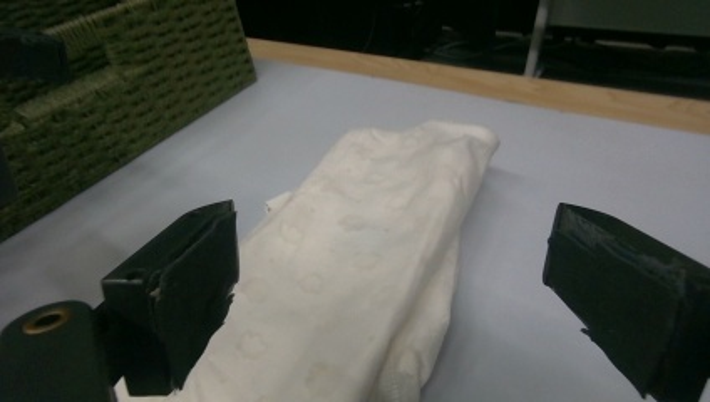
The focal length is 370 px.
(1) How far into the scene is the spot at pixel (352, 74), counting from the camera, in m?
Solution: 0.432
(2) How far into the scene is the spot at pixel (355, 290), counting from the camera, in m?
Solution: 0.190
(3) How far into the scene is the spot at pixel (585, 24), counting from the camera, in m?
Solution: 1.374
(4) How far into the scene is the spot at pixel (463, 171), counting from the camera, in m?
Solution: 0.221
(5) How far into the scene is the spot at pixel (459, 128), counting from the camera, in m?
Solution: 0.248
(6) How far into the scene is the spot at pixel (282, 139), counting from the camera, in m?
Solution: 0.346
